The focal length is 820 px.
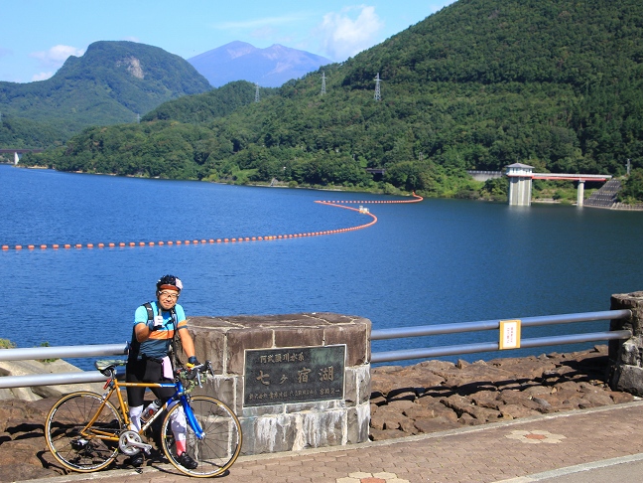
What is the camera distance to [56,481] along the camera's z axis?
7.16 metres

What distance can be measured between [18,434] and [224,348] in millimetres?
2418

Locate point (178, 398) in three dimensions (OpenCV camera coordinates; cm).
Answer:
(-132, 144, 751)

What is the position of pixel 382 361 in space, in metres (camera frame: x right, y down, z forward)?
(0.69, 1.36, 9.27)

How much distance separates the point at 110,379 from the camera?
766cm

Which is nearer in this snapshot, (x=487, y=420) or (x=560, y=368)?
(x=487, y=420)

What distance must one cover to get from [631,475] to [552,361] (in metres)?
6.40

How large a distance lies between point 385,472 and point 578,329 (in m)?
24.1

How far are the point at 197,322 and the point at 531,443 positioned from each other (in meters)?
3.73

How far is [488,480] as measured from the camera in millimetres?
7420

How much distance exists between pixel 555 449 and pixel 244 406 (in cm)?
324

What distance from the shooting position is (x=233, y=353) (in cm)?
791

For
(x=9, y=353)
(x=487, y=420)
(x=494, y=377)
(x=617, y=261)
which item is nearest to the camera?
(x=9, y=353)

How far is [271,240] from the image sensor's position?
60930mm

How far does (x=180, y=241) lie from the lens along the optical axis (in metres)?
57.1

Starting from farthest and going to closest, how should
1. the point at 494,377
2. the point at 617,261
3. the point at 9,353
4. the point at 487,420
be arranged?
1. the point at 617,261
2. the point at 494,377
3. the point at 487,420
4. the point at 9,353

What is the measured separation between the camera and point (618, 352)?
11147mm

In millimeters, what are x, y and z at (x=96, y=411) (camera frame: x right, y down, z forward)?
(-2110, 1598, 7665)

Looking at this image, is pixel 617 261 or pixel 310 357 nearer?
pixel 310 357

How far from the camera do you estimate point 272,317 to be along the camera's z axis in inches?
346

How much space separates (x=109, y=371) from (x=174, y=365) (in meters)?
0.60

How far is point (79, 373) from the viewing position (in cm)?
803
